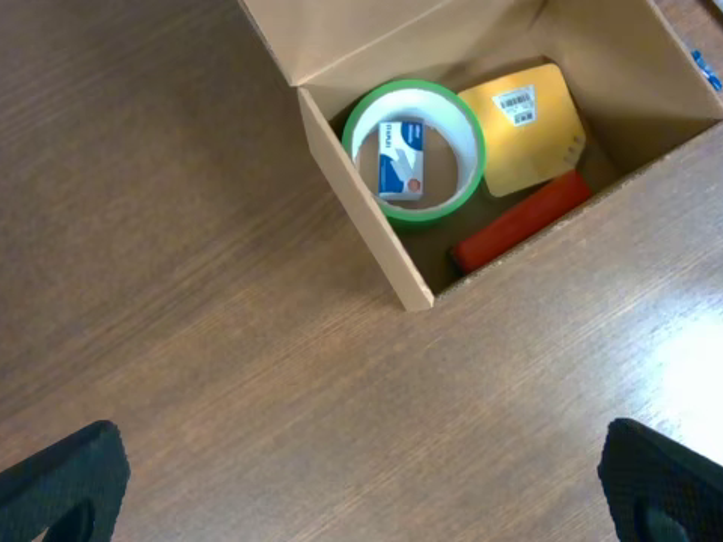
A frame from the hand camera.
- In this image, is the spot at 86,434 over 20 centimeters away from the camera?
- no
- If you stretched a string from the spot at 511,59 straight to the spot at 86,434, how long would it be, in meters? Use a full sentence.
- The distance separating the spot at 511,59 and the spot at 86,434 is roughly 0.364 meters.
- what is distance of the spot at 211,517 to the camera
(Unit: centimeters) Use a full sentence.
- The spot at 211,517 appears at a camera distance of 32.5 centimeters.
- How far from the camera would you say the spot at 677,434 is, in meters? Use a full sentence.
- The camera is separated from the spot at 677,434 by 0.334 meters.
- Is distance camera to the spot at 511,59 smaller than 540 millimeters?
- yes
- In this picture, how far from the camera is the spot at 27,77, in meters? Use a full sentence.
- Seen from the camera, the spot at 27,77 lies at a depth of 0.355 meters.
